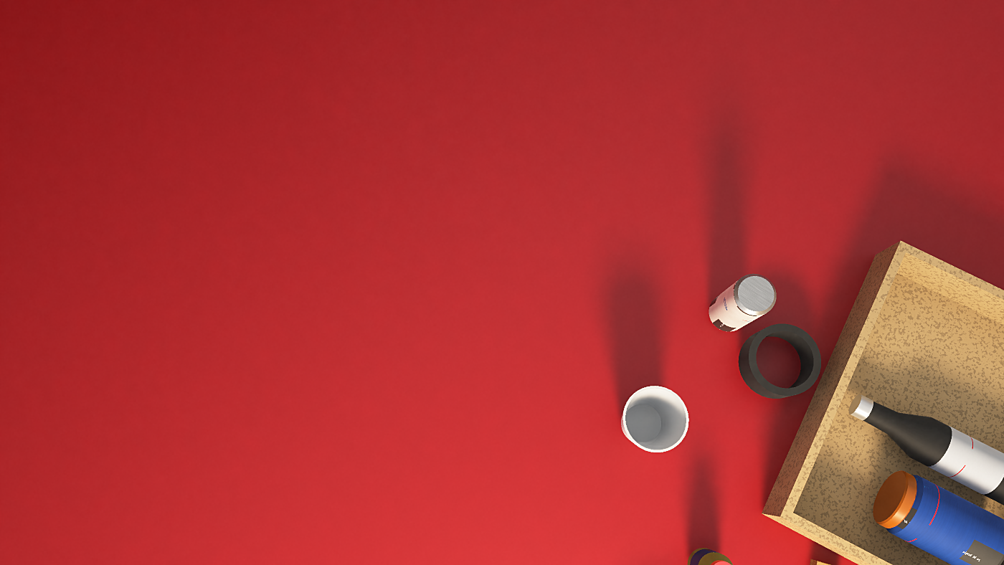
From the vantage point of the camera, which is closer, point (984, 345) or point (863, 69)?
point (984, 345)

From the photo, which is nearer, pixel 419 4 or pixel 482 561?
pixel 482 561

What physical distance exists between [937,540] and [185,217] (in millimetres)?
1084

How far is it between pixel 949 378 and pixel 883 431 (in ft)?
0.451

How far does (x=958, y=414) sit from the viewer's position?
1114 mm

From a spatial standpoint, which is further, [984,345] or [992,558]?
[984,345]

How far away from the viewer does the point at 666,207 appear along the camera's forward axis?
1.181 metres

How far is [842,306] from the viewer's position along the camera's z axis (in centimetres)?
114.9

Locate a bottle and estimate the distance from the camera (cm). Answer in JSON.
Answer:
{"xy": [938, 447], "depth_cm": 104.7}

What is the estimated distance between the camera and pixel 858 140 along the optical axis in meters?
1.203

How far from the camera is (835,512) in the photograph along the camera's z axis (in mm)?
1086

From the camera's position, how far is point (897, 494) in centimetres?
103.2

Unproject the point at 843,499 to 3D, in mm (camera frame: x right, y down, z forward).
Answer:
(452, 288, 1090)

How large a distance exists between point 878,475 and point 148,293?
1.030 meters

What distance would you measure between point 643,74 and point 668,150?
0.125 m

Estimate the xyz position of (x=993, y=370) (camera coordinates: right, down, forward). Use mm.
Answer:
(674, 121, 1127)

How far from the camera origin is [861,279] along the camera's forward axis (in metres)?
1.158

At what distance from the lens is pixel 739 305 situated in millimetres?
1015
